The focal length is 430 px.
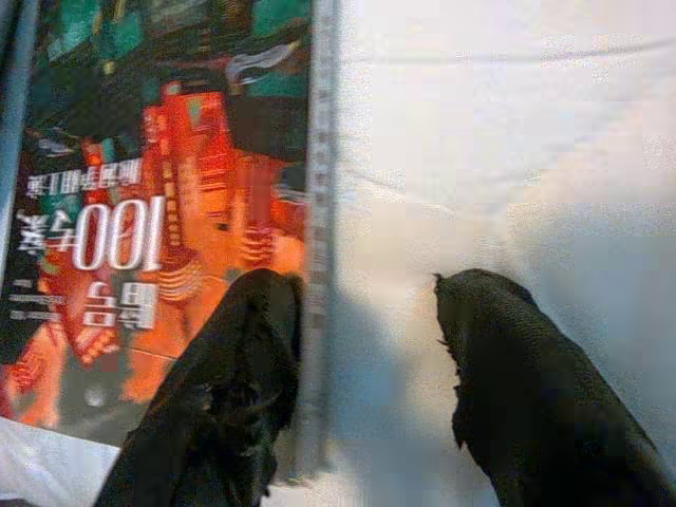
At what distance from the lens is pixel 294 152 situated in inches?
4.61

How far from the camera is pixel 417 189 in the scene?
10.8cm

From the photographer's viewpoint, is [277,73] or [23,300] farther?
[23,300]

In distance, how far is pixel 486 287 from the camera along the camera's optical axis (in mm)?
86

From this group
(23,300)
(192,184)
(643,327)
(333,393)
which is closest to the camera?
(643,327)

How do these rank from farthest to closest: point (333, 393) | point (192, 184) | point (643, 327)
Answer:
point (192, 184) > point (333, 393) > point (643, 327)

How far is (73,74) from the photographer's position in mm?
176

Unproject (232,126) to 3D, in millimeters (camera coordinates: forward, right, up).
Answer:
(128, -31, 37)

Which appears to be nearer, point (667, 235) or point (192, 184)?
point (667, 235)

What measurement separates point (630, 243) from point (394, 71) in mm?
70

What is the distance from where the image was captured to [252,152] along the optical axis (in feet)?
0.404

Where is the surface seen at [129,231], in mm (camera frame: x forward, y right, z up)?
(143, -69, 6)

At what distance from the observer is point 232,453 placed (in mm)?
63

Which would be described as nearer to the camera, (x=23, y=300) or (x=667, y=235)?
(x=667, y=235)

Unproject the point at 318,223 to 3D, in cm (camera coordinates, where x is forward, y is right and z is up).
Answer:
(11.4, -0.5, 0.7)

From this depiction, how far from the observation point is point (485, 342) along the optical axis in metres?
0.078

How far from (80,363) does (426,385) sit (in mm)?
115

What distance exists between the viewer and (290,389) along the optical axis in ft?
0.290

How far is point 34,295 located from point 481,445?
0.544ft

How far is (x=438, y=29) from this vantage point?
111 mm

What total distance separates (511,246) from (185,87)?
112 mm

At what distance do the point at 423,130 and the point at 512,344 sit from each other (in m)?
0.061

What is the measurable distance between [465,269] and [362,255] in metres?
0.026
